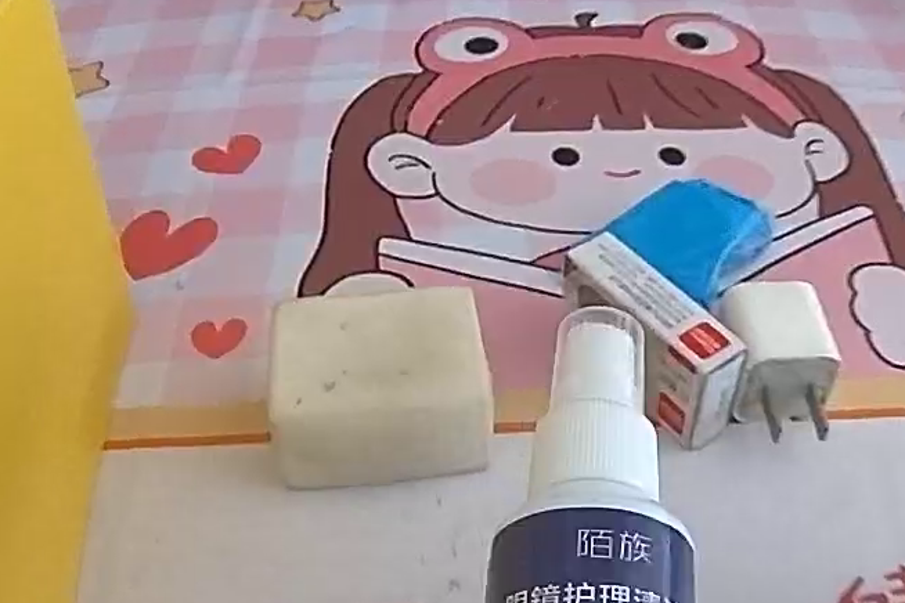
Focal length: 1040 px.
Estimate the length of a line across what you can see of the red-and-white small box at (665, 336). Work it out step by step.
True size ≈ 6.1 cm
Edges: (596, 234), (726, 425)
Size in the image = sqrt((726 - 596)^2 + (425 - 234)^2) = 231 px
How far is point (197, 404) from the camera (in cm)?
26.7
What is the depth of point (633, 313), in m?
0.26
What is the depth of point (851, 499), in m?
0.26
